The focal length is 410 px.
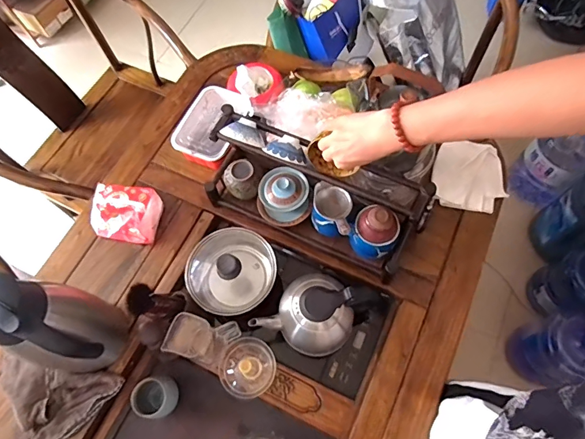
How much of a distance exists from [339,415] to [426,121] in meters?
0.530

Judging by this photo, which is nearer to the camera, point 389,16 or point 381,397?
point 381,397

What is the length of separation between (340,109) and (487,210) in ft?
1.209

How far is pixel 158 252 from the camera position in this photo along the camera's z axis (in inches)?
33.26

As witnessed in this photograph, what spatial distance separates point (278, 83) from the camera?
0.982 meters

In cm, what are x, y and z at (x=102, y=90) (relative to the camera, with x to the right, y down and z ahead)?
(-68.6, -46.5, 147.9)

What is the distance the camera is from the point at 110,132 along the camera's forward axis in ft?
4.630

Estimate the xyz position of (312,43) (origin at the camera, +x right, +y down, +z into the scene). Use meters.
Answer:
(0.054, -0.484, 1.131)

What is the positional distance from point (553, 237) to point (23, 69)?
184.5 centimetres

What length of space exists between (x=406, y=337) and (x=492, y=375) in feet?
2.869

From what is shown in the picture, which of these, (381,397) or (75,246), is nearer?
(381,397)

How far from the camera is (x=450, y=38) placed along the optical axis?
1299mm

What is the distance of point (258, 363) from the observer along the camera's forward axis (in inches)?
29.97

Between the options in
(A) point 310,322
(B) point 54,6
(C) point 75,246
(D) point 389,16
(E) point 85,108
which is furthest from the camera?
(B) point 54,6

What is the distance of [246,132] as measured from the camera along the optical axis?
71.6 centimetres

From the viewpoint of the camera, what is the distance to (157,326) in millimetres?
707

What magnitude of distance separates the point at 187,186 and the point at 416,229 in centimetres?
49.6

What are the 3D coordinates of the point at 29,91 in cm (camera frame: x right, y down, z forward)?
(-81.7, -39.8, 127.1)

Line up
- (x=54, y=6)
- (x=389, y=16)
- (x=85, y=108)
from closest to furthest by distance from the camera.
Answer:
(x=389, y=16) → (x=85, y=108) → (x=54, y=6)

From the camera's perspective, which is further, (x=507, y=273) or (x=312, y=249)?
(x=507, y=273)

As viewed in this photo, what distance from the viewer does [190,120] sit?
0.909 m

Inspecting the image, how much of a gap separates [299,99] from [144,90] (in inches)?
31.97

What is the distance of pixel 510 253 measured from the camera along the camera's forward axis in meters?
1.607
